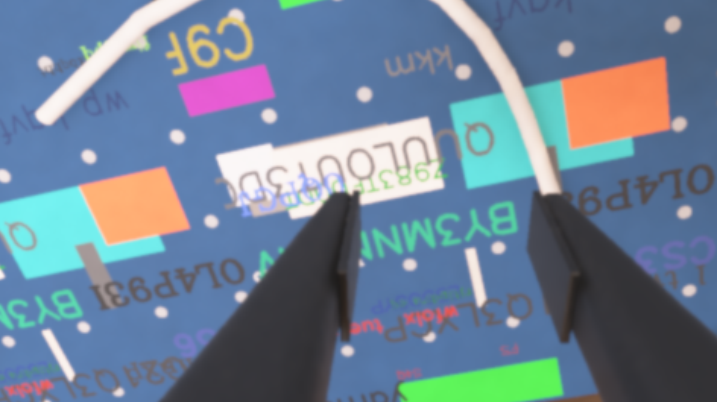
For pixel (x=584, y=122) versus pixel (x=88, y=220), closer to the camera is pixel (x=584, y=122).
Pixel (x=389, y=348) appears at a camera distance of two hundred nineteen millimetres.
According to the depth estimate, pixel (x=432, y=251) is two hundred millimetres from the camera.
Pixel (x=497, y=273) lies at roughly two hundred one millimetres from the camera.
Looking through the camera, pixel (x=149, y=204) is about two hundred three millimetres away.
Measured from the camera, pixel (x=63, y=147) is one hundred ninety-eight millimetres away.
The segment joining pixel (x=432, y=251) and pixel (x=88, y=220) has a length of one hundred nineteen millimetres.
